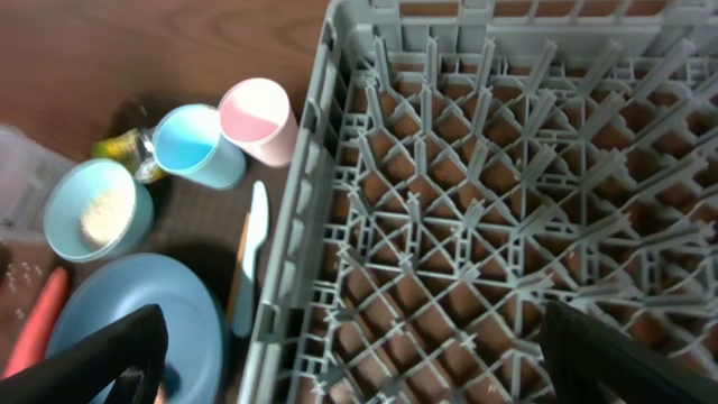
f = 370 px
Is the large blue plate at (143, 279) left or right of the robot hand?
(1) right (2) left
2
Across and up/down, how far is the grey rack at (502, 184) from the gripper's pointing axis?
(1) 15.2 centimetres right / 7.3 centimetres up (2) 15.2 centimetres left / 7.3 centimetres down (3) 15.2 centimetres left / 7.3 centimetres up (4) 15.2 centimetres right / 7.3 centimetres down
4
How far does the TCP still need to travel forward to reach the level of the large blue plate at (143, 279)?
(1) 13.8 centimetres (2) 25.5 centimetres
2
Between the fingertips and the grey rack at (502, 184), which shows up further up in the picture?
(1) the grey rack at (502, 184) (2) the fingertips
1
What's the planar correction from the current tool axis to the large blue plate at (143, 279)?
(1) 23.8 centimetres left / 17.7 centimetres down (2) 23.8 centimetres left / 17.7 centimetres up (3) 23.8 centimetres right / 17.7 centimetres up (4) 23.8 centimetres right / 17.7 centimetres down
1
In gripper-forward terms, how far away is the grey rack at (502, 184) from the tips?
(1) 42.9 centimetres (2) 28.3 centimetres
2
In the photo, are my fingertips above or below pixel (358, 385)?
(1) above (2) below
1
